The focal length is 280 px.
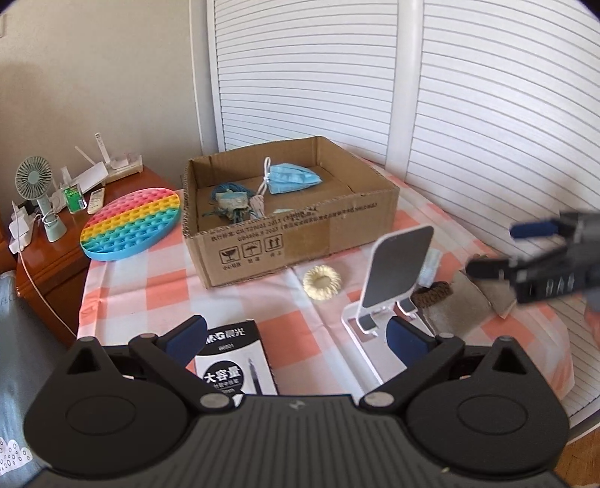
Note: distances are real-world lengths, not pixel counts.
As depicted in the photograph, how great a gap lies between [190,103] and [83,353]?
1.07m

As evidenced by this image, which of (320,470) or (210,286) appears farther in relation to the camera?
(210,286)

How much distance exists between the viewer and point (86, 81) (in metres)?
0.57

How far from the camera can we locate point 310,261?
1.131 ft

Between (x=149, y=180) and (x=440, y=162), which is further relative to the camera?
(x=149, y=180)

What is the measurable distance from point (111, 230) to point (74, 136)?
58.9cm

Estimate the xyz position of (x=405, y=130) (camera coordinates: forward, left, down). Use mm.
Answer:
(479, -213, -237)

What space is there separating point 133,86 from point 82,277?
25.95 inches

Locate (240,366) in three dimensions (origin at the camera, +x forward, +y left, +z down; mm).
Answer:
(218, 47, 95)

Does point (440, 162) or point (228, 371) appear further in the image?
point (440, 162)

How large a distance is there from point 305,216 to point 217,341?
0.15 metres

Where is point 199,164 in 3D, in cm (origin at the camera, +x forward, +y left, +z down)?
(45.2, 16.9, -15.3)

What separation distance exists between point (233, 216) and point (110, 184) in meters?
0.60

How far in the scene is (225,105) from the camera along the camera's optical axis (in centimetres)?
90.3

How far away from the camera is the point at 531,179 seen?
0.34 m

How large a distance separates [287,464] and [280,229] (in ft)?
0.86

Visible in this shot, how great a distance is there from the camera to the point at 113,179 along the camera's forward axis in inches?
27.21

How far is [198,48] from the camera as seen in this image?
0.77 meters

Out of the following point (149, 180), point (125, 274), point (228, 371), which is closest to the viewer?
point (228, 371)

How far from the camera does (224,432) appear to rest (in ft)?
0.15

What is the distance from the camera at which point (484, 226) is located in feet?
1.48

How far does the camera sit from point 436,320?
0.26 m

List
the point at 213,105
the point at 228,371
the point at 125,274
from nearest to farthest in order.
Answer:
the point at 228,371, the point at 125,274, the point at 213,105
